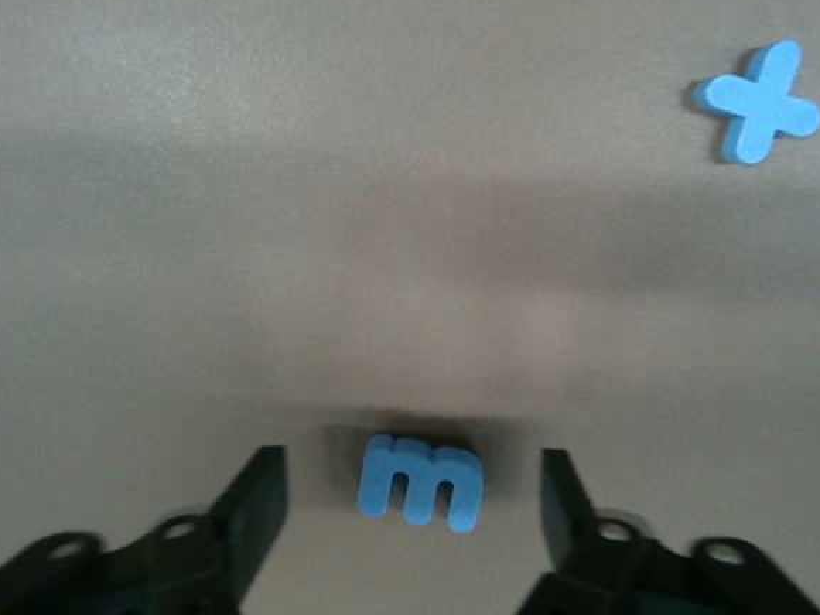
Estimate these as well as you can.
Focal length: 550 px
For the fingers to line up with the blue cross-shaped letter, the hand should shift 88 millimeters right.
